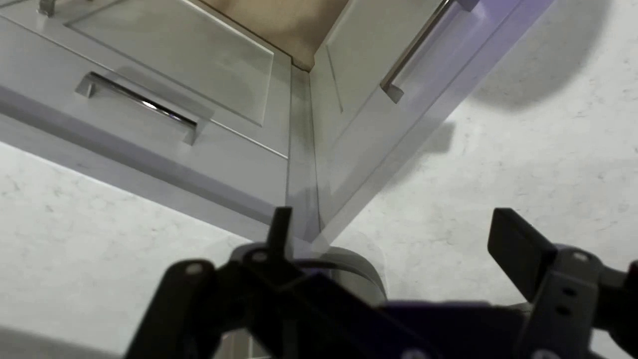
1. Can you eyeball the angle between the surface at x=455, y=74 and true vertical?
4 deg
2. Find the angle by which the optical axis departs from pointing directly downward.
35 deg
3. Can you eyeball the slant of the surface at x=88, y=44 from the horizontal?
89 deg
